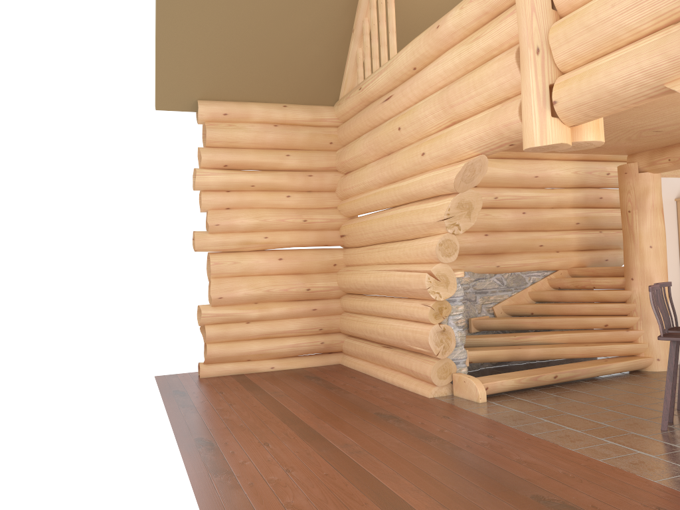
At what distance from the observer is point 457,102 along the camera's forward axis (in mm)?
6415

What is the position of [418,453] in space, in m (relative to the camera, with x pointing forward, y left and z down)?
(5.05, -0.67, 1.70)

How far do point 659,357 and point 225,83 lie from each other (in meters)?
7.55

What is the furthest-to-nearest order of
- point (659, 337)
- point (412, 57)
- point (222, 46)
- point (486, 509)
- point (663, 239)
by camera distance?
point (222, 46), point (663, 239), point (412, 57), point (659, 337), point (486, 509)

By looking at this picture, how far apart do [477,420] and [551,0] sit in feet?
13.2

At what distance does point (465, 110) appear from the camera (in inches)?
251

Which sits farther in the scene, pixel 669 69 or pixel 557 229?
pixel 557 229

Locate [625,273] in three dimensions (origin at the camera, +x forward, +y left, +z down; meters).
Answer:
(8.43, -4.09, 0.27)

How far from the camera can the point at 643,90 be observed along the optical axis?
4228 mm

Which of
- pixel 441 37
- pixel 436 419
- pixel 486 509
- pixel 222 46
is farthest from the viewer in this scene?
pixel 222 46

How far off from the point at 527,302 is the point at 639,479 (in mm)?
5093

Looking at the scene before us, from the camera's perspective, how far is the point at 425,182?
712 centimetres

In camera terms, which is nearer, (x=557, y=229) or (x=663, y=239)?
(x=663, y=239)

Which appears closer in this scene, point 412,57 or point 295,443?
point 295,443

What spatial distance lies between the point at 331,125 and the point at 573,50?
5.67 meters

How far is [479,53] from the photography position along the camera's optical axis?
20.0ft

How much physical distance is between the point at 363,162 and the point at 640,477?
6016mm

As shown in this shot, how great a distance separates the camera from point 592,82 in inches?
180

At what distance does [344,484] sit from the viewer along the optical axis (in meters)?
4.41

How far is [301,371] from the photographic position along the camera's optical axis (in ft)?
30.8

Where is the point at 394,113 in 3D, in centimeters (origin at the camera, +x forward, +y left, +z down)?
(812, -76, -195)

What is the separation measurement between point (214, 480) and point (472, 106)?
4.41 m

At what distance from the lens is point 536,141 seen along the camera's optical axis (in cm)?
509
